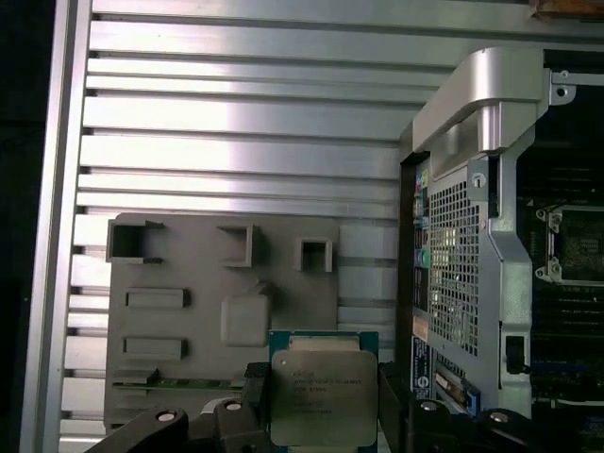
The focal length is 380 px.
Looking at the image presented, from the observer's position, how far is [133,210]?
37.1 cm

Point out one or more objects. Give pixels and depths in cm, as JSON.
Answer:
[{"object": "table", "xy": [235, 123], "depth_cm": 37.5}, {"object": "fixture plate", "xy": [189, 284], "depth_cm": 35.9}, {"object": "cpu", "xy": [320, 396], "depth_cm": 14.7}]

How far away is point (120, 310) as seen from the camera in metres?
0.356

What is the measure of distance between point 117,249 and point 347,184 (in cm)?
22.2

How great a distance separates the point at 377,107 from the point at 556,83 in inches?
7.38

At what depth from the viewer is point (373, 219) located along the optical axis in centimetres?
37.0

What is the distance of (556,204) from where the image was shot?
0.350 m

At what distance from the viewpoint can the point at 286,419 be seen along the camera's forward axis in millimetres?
147

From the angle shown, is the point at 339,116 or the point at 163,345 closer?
the point at 163,345

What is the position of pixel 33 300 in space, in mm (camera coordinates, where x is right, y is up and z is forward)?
(-261, -69, 363)

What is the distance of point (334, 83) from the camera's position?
378mm

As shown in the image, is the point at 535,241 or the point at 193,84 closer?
the point at 535,241

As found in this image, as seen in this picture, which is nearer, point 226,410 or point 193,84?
point 226,410

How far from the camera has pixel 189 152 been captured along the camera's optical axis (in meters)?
0.373

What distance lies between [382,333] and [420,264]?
3.19 inches

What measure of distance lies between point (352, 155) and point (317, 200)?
57 millimetres

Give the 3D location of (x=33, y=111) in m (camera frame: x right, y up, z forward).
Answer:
(-0.872, 0.388, 1.210)

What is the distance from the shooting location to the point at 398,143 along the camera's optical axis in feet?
1.230
